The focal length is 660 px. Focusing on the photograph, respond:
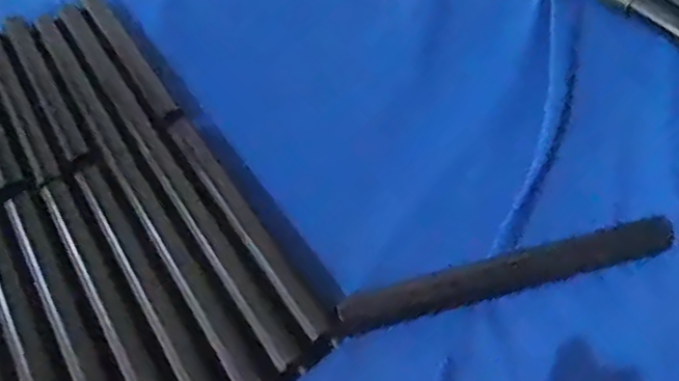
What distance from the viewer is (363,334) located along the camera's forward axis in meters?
0.409

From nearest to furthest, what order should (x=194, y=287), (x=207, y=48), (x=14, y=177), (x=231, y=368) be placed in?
(x=231, y=368) < (x=194, y=287) < (x=14, y=177) < (x=207, y=48)

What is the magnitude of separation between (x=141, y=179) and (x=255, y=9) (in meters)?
0.316

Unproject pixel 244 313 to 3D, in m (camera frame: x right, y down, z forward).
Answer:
(-0.059, 0.076, 0.412)

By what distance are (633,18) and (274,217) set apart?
39.1 cm

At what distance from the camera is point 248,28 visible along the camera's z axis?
0.726 m

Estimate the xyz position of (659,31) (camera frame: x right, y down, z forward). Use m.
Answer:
(0.291, -0.144, 0.593)

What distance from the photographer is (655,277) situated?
0.432 meters

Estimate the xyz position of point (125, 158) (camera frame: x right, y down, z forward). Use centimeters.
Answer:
(-16.5, -2.5, 50.7)

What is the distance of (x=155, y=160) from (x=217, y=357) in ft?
0.586

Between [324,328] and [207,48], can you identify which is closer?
[324,328]

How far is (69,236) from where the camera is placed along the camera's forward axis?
46.2 cm

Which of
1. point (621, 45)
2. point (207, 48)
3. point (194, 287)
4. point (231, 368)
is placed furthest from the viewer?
point (207, 48)

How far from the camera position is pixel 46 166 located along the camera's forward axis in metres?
0.507

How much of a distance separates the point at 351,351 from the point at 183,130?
226 mm

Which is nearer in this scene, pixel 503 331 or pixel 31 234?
pixel 503 331

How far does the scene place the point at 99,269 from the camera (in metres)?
0.440

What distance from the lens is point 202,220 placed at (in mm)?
464

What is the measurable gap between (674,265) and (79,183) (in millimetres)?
424

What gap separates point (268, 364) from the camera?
0.388m

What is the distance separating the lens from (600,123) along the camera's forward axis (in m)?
0.522

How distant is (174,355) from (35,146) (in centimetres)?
23.1

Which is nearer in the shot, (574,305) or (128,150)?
(574,305)
